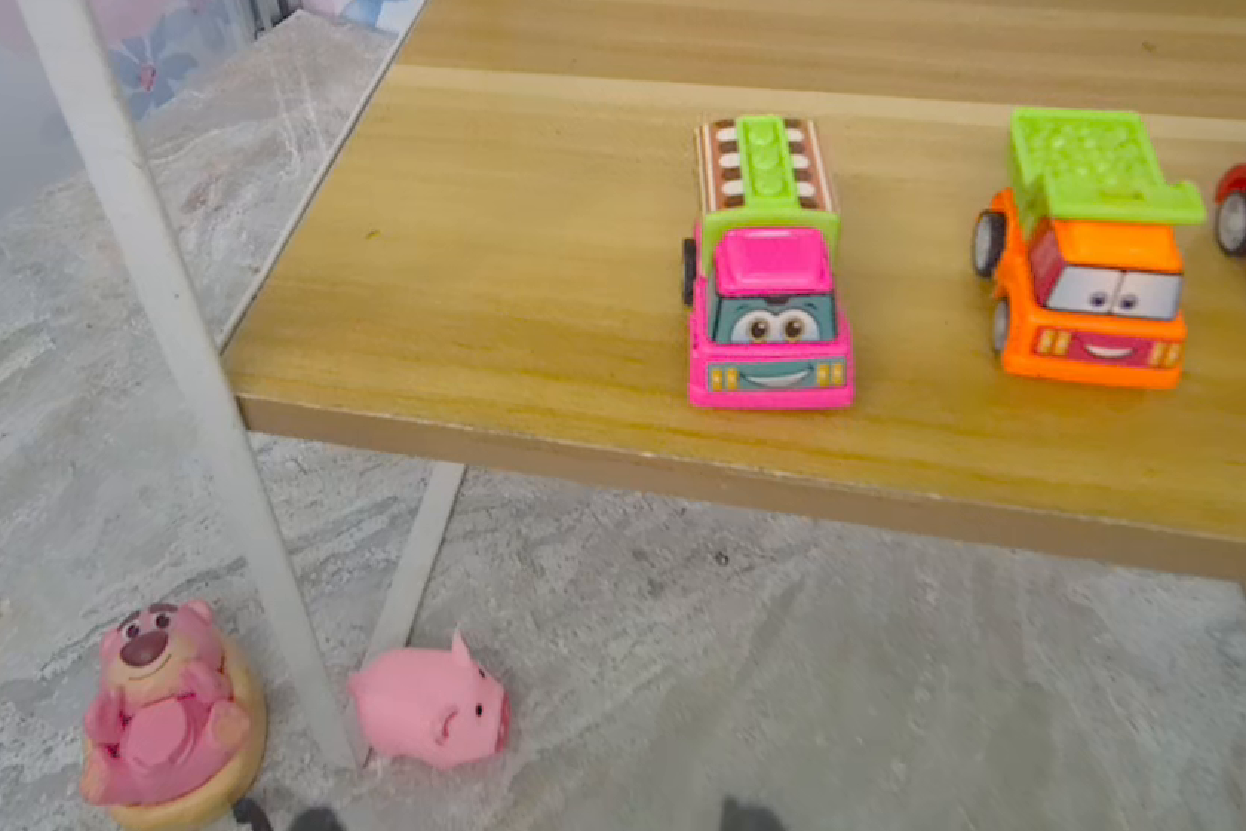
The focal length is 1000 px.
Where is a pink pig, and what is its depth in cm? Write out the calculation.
Pixel: (433, 704)
Edge pixels: (362, 723), (502, 688)
Apparent size = sqrt((502 - 362)**2 + (723 - 688)**2) = 144 px
Physical size ~ 4.3 cm
Distance = focal length * physical size / apparent size = 1000 * 4.3 / 144 = 29.9 cm
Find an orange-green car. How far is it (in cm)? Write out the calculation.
Pixel: (1076, 253)
Edge pixels: (1070, 380), (1103, 112)
Apparent size = sqrt((1103 - 1070)**2 + (380 - 112)**2) = 270 px
Physical size ~ 5.2 cm
Distance = focal length * physical size / apparent size = 1000 * 5.2 / 270 = 19.3 cm
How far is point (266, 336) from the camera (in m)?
0.22
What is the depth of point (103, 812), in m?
0.31
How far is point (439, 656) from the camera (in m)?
0.31
